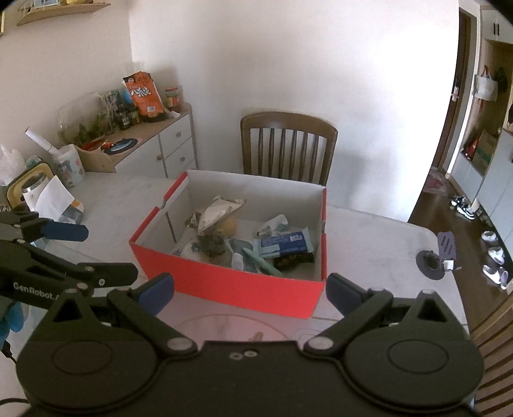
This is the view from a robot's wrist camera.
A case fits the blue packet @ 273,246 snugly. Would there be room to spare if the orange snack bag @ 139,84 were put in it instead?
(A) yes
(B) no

B

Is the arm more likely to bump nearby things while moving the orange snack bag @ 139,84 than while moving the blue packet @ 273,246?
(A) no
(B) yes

B

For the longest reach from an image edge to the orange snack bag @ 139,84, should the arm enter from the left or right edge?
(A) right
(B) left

A

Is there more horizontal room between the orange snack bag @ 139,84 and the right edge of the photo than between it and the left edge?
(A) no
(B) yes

B

